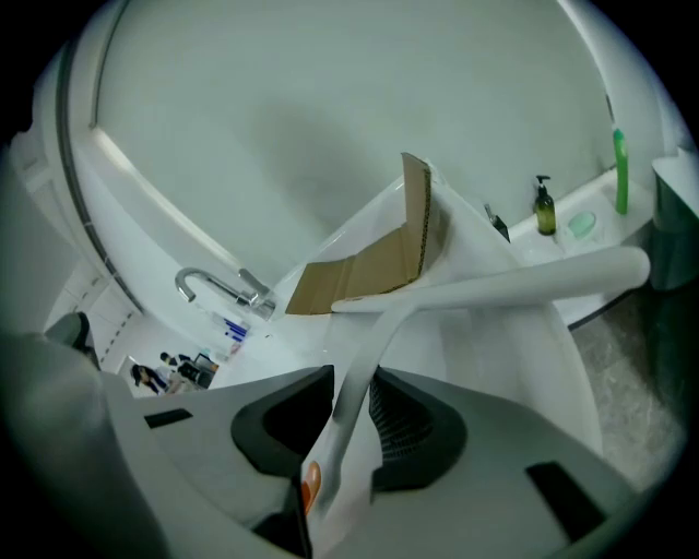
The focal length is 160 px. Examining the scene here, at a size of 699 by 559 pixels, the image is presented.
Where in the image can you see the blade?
[524,282]

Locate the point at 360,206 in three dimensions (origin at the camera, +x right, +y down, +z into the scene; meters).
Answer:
(0.030, -0.199, 0.419)

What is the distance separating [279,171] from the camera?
1.235 ft

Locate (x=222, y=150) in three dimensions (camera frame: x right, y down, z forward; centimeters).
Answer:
(-37.2, -38.2, 33.1)

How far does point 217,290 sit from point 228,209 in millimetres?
317

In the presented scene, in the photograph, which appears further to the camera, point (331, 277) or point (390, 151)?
point (390, 151)

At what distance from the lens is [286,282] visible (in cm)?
37.6

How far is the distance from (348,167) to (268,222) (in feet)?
1.035

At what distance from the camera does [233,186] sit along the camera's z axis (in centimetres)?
41.4

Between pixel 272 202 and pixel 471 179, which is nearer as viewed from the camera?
pixel 471 179

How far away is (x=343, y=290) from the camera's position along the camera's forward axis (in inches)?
9.04

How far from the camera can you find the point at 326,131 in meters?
0.296

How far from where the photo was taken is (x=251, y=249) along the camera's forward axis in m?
0.597

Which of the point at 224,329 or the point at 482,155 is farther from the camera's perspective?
the point at 224,329

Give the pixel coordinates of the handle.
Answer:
(358, 377)

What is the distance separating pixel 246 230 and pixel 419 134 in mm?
611

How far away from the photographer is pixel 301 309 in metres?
0.244

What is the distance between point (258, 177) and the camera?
391 millimetres

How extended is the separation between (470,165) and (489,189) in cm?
8.4
